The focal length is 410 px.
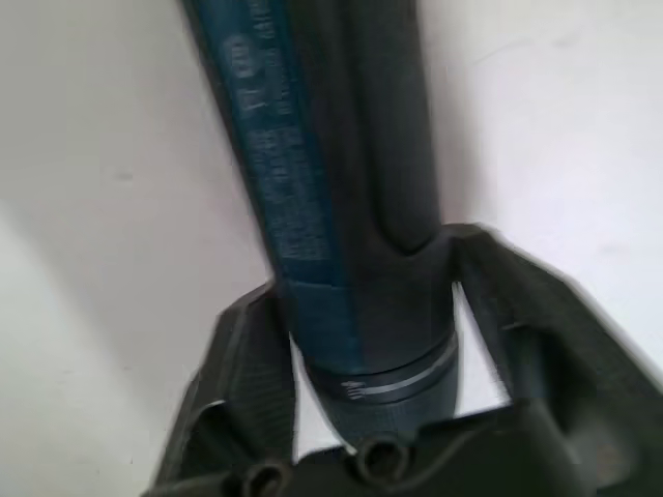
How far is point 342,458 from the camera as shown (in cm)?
6.2

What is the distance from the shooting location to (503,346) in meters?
0.069

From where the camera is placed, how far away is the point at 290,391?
0.280 ft

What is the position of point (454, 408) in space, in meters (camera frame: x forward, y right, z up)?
(0.099, 0.030, -0.040)

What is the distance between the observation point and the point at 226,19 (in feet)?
0.195

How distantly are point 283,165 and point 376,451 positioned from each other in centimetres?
4.7

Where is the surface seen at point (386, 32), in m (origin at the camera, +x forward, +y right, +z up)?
(0.064, 0.009, 0.034)

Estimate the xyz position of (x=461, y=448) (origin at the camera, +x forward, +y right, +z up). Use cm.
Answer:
(5.6, 1.8, -2.8)

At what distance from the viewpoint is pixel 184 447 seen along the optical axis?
0.062 meters

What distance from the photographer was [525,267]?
75 millimetres

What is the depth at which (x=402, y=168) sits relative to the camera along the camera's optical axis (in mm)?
71

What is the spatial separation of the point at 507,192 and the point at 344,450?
7.2cm

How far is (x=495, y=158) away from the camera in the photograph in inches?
3.86

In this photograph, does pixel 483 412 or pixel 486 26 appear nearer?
pixel 483 412

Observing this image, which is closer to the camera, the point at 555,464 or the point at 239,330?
the point at 555,464

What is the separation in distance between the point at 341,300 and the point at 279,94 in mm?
37

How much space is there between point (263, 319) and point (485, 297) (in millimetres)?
43

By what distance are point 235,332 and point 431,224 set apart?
43 mm

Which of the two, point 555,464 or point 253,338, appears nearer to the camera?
point 555,464

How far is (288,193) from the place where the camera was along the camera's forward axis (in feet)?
0.222
